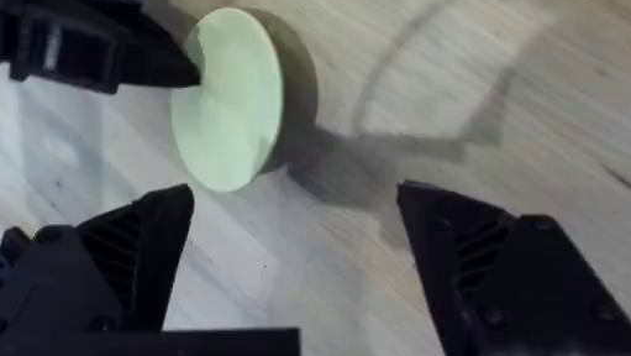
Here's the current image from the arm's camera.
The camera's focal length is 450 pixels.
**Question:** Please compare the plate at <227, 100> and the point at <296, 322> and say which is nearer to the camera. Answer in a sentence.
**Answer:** The plate at <227, 100> is nearer.

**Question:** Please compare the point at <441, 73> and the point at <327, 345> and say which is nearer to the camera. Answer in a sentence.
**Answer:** The point at <441, 73> is nearer.

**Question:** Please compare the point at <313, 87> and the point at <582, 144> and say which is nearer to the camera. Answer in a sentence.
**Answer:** The point at <582, 144> is nearer.

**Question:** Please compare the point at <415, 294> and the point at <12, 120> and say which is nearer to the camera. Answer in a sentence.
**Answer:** The point at <415, 294> is nearer.

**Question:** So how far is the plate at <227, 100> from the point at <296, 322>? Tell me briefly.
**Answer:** Around 17.2cm.

